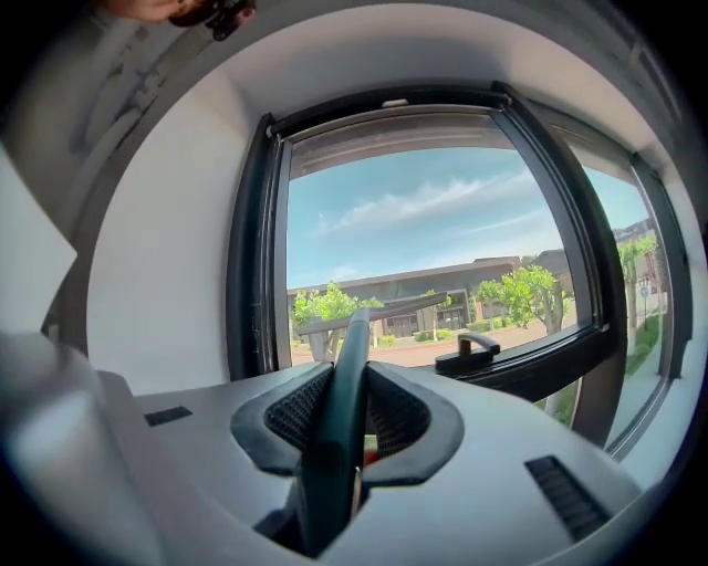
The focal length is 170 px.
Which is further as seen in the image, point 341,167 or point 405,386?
point 341,167

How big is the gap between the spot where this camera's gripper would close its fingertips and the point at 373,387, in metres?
0.029

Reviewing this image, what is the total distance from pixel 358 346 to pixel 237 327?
302 mm

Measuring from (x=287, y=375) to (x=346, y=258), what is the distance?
35.7 cm

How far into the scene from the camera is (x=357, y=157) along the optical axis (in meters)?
0.459

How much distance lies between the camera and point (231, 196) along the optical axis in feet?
1.135

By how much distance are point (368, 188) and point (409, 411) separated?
48.9 centimetres

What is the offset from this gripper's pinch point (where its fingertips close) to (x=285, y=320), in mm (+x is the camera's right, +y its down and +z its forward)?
(-151, 46, 282)

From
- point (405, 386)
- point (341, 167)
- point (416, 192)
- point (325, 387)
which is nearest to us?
point (405, 386)

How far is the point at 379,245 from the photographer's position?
404 mm

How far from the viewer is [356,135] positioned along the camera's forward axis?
0.475 meters

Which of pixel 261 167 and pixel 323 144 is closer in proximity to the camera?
pixel 261 167

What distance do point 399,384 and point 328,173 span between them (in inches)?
22.24

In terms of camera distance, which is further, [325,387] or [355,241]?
[355,241]

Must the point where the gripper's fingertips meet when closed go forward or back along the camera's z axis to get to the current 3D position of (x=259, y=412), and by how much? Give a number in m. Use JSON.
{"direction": "back", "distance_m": 0.062}

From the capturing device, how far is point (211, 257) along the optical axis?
291mm

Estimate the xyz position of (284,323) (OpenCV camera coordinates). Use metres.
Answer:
(-0.158, 0.105, 0.382)

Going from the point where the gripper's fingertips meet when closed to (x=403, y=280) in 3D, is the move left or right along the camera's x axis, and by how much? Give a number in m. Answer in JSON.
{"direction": "right", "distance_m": 0.129}

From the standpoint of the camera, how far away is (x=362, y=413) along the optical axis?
0.251ft

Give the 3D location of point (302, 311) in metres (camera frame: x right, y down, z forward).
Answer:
(-0.120, 0.079, 0.406)

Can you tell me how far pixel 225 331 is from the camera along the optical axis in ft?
0.977

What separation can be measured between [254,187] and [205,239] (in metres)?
0.199

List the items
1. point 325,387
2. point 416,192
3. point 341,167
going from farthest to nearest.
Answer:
point 341,167, point 416,192, point 325,387

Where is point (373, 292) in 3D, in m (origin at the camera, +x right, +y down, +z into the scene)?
(0.054, 0.030, 0.388)

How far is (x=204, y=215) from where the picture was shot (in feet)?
0.892

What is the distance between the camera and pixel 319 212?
0.454m

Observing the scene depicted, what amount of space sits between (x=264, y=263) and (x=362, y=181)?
34.6cm
